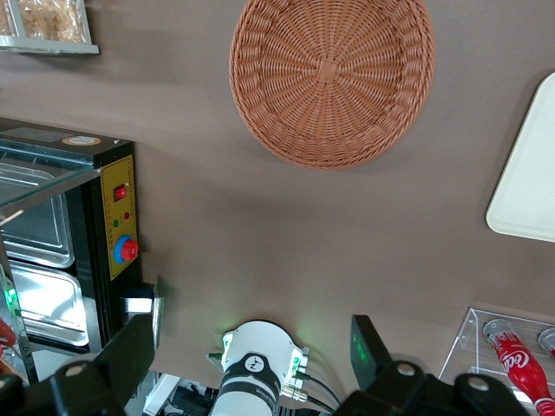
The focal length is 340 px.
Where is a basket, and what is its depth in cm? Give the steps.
Location: (330, 75)
Opposite edges: (231, 84), (430, 84)
Size in the image = 430 - 231 = 199 px
True size: about 29.1 cm
Depth = focal length * true size / size in the image = 340 * 29.1 / 199 = 49.7 cm
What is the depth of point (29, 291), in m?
0.698
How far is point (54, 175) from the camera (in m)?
0.511
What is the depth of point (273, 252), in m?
0.685
